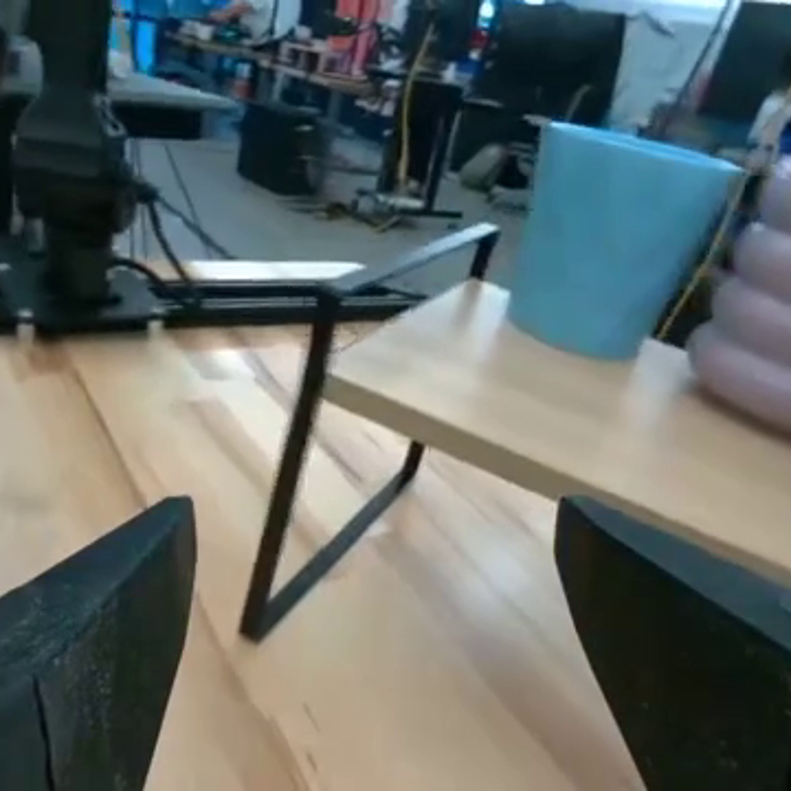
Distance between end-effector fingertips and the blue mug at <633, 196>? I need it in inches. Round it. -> 10 inches.
